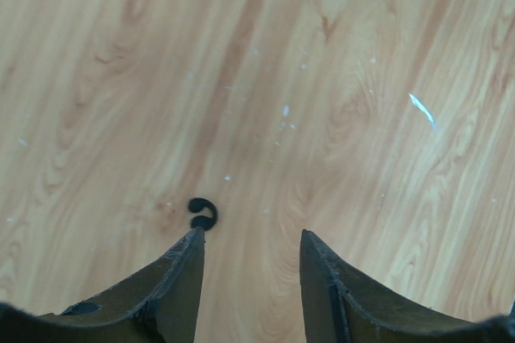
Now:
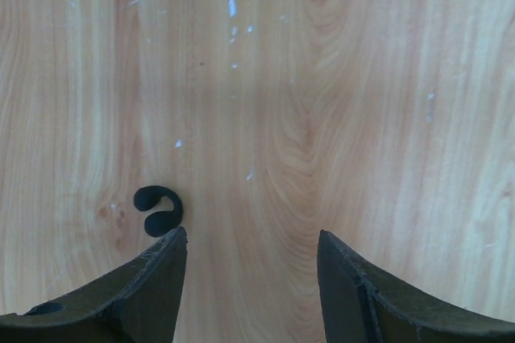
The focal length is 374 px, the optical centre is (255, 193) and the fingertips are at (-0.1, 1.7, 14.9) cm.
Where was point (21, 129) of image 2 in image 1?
[124, 136]
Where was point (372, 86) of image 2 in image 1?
[352, 179]
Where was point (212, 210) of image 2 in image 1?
[235, 225]
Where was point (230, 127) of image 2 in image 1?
[263, 178]
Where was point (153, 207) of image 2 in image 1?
[199, 212]
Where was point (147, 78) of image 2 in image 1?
[221, 132]
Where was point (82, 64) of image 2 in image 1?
[182, 111]
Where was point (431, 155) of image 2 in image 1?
[376, 229]
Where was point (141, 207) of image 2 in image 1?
[193, 209]
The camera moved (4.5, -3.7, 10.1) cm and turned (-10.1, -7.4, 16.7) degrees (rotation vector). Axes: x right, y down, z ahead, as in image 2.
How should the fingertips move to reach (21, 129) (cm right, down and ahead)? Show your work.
Same point in image 1: (124, 136)
Lens distortion: small
Without the rotation = (124, 136) rotated by (10.1, 7.4, -16.7) degrees = (152, 104)
Shift in x = 152 - 21 = 131 px
Pixels from centre = 152 - 255 = -103 px
Depth = (focal length · move right - pixels from centre · move ahead) / shift = (374 · 4.5 - (-103) · 10.1) / 131 = (1683 - (-1040.3)) / 131 = 2723.3 / 131 = 20.8 cm
Right of the camera = (x - centre x) · depth / focal length = (21 - 255) · 20.8 / 374 = -13.0 cm
Down from the camera = (y - centre y) · depth / focal length = (129 - 193) · 20.8 / 374 = -3.6 cm
From the fingertips = (right, down, depth) - fingertips = (-13.0, -3.6, 20.8) - (-0.1, 1.7, 14.9) = (-12.9, -5.3, 5.9) cm
Is that point where the fingertips would close? no
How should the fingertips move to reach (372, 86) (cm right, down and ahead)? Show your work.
Same point in image 1: (352, 179)
Lens distortion: small
Without the rotation = (352, 179) rotated by (10.1, 7.4, -16.7) degrees = (390, 74)
Shift in x = 390 - 372 = 18 px
Pixels from centre = 390 - 255 = 135 px
Depth = (focal length · move right - pixels from centre · move ahead) / shift = (374 · 4.5 - 135 · 10.1) / 18 = (1683 - 1363.5) / 18 = 319.5 / 18 = 17.8 cm
Right of the camera = (x - centre x) · depth / focal length = (372 - 255) · 17.8 / 374 = 5.6 cm
Down from the camera = (y - centre y) · depth / focal length = (86 - 193) · 17.8 / 374 = -5.1 cm
From the fingertips = (right, down, depth) - fingertips = (5.6, -5.1, 17.8) - (-0.1, 1.7, 14.9) = (5.7, -6.8, 2.9) cm
Is that point where the fingertips would close? no
